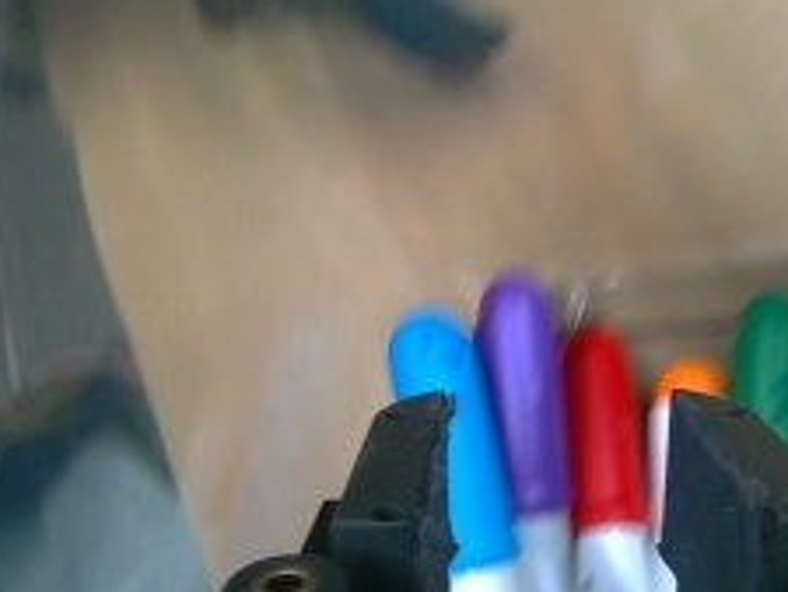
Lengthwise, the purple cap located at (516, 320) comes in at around 49 mm.
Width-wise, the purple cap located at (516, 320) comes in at 13 mm.
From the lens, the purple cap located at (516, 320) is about 151 mm away.
